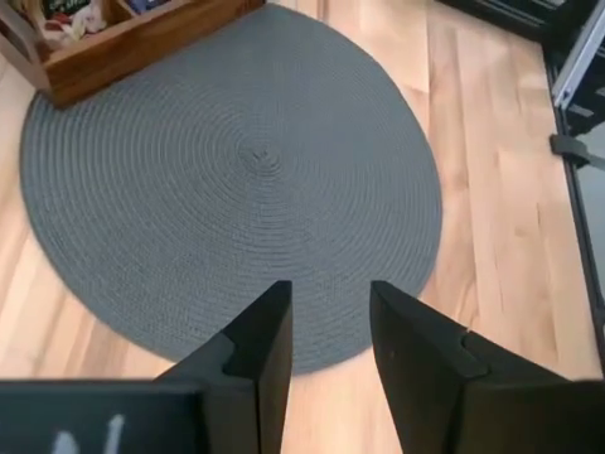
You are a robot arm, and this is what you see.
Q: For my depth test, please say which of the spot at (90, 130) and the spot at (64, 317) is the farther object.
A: The spot at (90, 130), I'd say.
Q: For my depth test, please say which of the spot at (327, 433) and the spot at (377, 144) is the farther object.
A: The spot at (377, 144), I'd say.
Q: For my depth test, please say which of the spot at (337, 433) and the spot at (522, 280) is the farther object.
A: The spot at (522, 280), I'd say.
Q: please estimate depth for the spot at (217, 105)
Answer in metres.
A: About 0.366 m from the camera.
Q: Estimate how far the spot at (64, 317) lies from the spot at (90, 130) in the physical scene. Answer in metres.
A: Straight line: 0.146 m.
